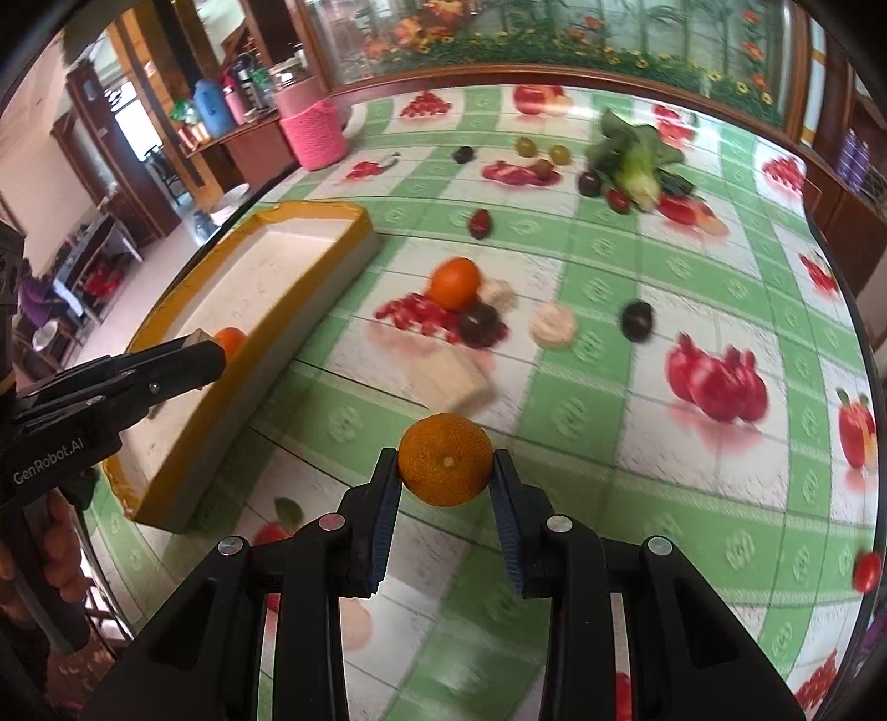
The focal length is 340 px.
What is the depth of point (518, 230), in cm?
26.1
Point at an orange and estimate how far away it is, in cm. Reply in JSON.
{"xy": [444, 456], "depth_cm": 10.4}
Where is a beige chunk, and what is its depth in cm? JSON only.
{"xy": [444, 379], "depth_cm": 17.0}
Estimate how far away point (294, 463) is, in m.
0.190
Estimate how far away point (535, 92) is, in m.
0.352
